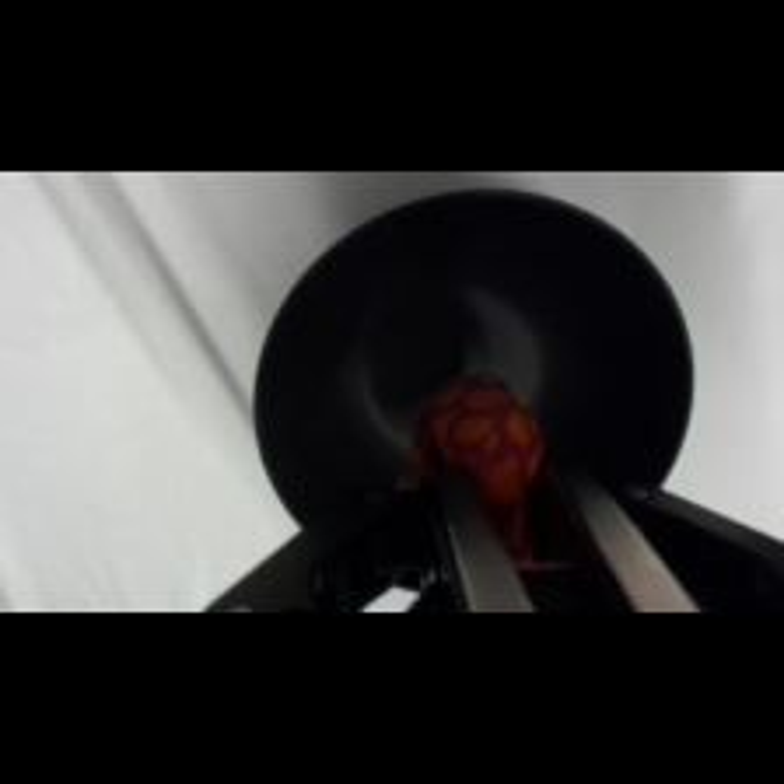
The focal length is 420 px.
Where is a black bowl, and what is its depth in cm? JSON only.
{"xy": [540, 295], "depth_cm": 20.4}
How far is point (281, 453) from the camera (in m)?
0.177
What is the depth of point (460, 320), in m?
0.217
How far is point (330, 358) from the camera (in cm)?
20.7
